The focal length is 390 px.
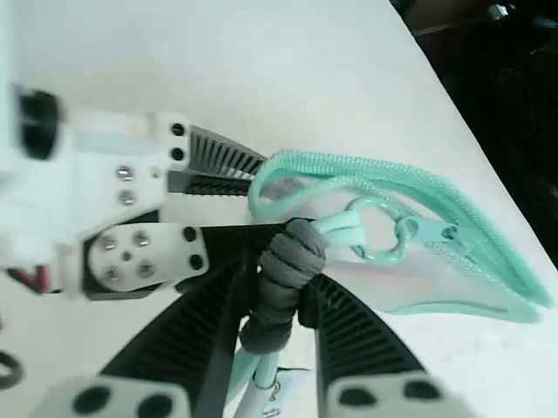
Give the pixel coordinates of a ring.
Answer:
(377, 230)

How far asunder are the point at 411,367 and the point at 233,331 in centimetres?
4.8

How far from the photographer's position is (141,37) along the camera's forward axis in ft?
1.155

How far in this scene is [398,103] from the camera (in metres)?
0.426

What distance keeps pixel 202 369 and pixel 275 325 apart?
0.154ft

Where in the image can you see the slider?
(429, 230)

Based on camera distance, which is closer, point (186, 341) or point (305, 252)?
point (186, 341)

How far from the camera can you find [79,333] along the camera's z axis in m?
0.272

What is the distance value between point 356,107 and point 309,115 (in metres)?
0.055

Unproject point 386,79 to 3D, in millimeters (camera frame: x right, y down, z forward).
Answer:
(109, -142, 430)

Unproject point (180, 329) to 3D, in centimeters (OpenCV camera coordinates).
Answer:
(-2.6, 2.9, 9.6)

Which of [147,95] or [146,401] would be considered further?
[147,95]

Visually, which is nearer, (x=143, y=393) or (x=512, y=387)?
(x=143, y=393)

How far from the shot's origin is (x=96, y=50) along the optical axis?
33.5cm

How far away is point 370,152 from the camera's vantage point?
397 mm

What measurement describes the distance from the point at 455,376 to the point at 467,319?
55 millimetres

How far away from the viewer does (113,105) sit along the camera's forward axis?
0.326 meters

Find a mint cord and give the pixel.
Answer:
[336, 228]

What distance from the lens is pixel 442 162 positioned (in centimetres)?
42.1

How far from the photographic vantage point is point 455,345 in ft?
1.210

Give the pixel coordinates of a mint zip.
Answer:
(392, 174)
